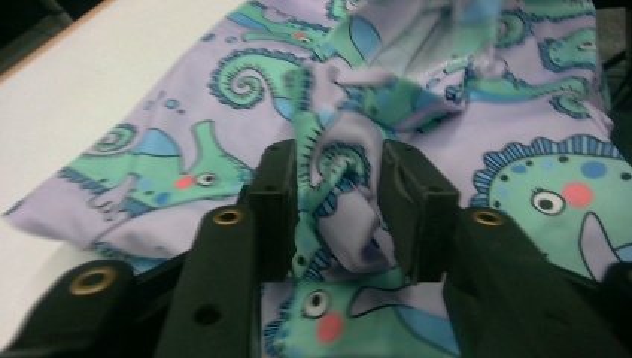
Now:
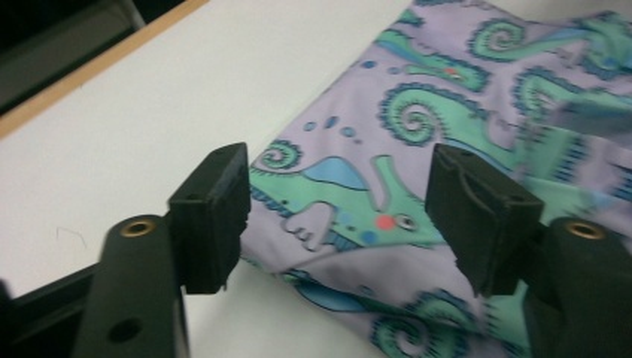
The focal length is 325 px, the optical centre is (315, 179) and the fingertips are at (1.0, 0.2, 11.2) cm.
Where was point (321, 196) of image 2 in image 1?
[132, 168]
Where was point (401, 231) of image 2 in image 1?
[198, 188]
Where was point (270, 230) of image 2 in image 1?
[77, 208]
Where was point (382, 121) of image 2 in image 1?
[211, 89]
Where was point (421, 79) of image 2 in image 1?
[258, 45]
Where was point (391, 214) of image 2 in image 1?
[194, 174]
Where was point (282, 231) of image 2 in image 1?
[88, 207]
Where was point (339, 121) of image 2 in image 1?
[166, 95]
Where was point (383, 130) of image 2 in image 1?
[211, 97]
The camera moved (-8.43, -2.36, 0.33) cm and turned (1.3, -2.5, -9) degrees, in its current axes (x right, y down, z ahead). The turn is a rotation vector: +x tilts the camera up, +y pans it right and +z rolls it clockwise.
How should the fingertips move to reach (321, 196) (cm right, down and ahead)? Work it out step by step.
Same point in image 1: (132, 168)
Lens distortion: small
Corrected for the turn = (132, 168) rotated by (-1.3, 2.5, 9) degrees = (154, 149)
Shift in x = 154 - 321 = -167 px
Pixels from centre = 154 - 315 = -161 px
Depth = (focal length * move right - pixels from centre * move ahead) / shift = (325 * (-8.43) - (-161) * 0.33) / (-167) = (-2739.75 - (-53.13)) / (-167) = -2686.62 / (-167) = 16.1 cm
Right of the camera = (x - centre x) * depth / focal length = (321 - 315) * 16.1 / 325 = 0.3 cm
Down from the camera = (y - centre y) * depth / focal length = (196 - 179) * 16.1 / 325 = 0.8 cm
From the fingertips = (right, down, depth) - fingertips = (0.3, 0.8, 16.1) - (1.0, 0.2, 11.2) = (-0.7, 0.6, 4.9) cm
Would closing now pinch that exact spot? no
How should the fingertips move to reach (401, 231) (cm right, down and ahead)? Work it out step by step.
Same point in image 1: (198, 188)
Lens distortion: small
Corrected for the turn = (198, 188) rotated by (-1.3, 2.5, 9) degrees = (213, 178)
Shift in x = 213 - 401 = -188 px
Pixels from centre = 213 - 315 = -102 px
Depth = (focal length * move right - pixels from centre * move ahead) / shift = (325 * (-8.43) - (-102) * 0.33) / (-188) = (-2739.75 - (-33.66)) / (-188) = -2706.09 / (-188) = 14.4 cm
Right of the camera = (x - centre x) * depth / focal length = (401 - 315) * 14.4 / 325 = 3.8 cm
Down from the camera = (y - centre y) * depth / focal length = (231 - 179) * 14.4 / 325 = 2.3 cm
From the fingertips = (right, down, depth) - fingertips = (3.8, 2.3, 14.4) - (1.0, 0.2, 11.2) = (2.8, 2.1, 3.2) cm
Would closing now pinch that exact spot? no
